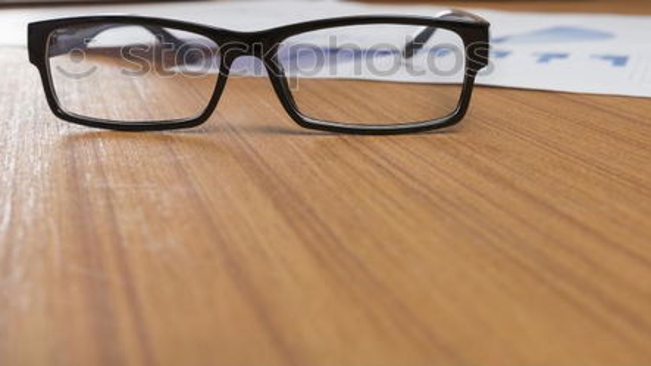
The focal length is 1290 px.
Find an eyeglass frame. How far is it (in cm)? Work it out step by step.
Location: (275, 71)
Opposite edges: (33, 62), (487, 62)
Size in the image = 487 - 33 = 454 px
True size ~ 13.2 cm
Distance from the camera = focal length * true size / size in the image = 1290 * 13.2 / 454 = 37.5 cm
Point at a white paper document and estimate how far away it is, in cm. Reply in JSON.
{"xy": [512, 43], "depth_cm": 48.1}
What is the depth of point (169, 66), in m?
0.442
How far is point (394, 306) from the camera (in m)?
0.271
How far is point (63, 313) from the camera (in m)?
0.268
